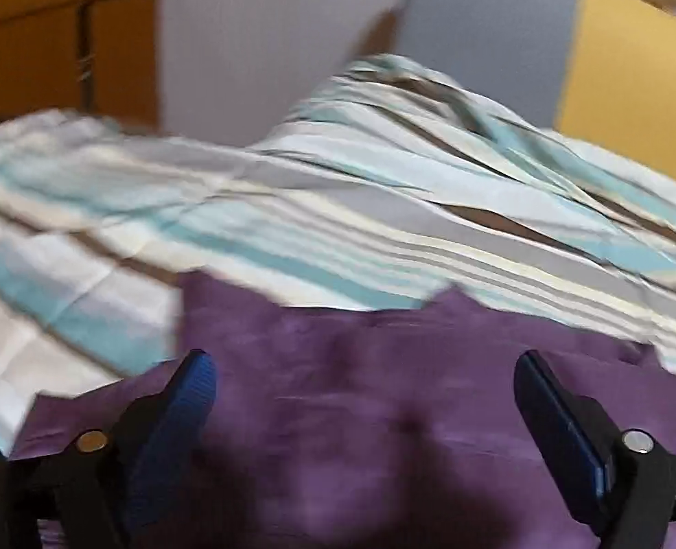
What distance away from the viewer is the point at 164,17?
1.246 m

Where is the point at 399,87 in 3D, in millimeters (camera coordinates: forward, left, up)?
(755, -116, 360)

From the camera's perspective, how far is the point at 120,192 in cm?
37.2

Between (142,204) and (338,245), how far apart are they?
18.5 centimetres

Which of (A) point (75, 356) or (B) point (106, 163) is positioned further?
(B) point (106, 163)

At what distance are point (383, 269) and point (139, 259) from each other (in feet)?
0.636

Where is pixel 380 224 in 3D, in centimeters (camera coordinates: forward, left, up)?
(37.8, -3.8, 4.5)

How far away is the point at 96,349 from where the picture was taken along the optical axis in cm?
24.1

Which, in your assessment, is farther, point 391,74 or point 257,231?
point 391,74

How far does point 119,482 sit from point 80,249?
300mm

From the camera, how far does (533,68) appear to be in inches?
28.42

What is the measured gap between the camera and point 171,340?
10.04 inches

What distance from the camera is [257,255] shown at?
1.064 feet

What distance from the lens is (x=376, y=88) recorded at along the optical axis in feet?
2.271

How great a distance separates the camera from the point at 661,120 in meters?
0.672

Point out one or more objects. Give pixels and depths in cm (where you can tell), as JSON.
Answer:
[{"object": "purple padded jacket", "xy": [366, 472]}, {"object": "striped duvet", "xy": [298, 211], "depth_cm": 37.1}]

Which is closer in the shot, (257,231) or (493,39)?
(257,231)

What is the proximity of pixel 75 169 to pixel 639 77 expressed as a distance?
101.3cm
